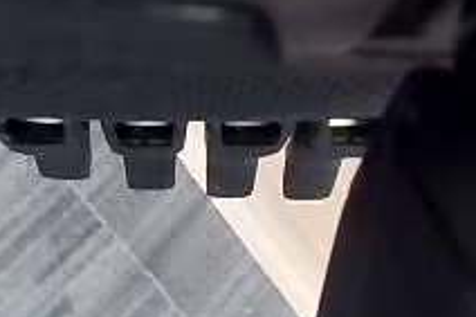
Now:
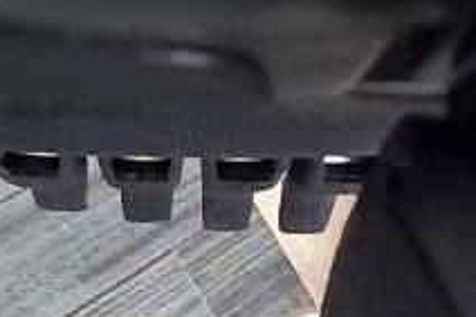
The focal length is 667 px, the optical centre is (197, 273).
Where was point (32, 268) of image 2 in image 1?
out of view
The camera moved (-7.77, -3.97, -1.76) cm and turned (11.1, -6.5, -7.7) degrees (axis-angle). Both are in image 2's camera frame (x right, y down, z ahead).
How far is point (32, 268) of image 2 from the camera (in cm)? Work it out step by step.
Match in image 1: out of view, so can't triangulate
Depth by eye ≈ 59.2 cm
